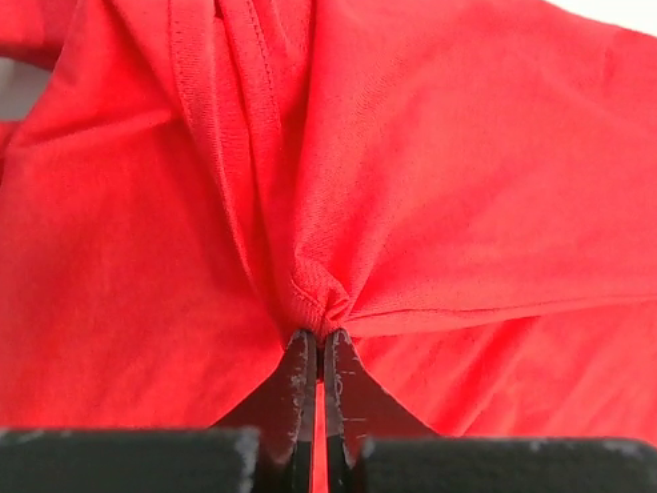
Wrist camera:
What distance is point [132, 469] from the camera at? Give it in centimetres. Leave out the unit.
3.2
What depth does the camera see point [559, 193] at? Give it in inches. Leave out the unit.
9.3
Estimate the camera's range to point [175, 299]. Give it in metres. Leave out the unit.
0.162
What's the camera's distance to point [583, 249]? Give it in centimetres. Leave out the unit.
24.5
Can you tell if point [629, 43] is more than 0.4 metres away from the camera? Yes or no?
no
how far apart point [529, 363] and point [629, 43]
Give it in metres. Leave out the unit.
0.162
